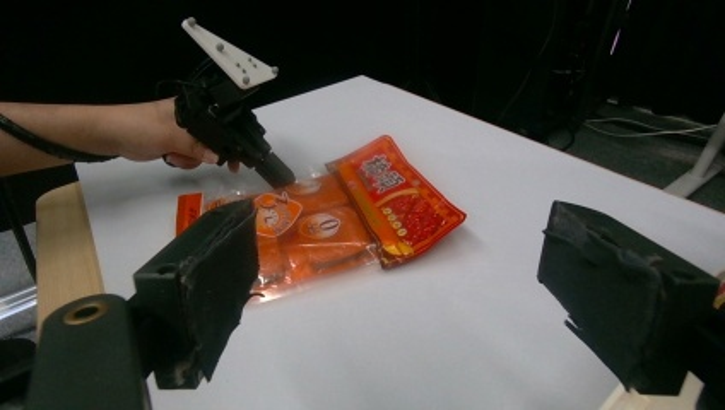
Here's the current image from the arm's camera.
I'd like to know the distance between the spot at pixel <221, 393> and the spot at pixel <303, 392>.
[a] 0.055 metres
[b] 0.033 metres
a

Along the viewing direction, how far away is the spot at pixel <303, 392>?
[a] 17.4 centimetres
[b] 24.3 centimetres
b

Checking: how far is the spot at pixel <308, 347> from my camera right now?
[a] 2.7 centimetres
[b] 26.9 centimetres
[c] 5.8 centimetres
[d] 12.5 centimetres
b

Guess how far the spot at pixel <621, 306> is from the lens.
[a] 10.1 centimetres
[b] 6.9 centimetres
b

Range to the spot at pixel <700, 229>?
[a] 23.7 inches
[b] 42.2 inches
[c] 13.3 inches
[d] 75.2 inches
c

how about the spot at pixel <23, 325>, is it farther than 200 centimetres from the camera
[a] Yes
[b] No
b

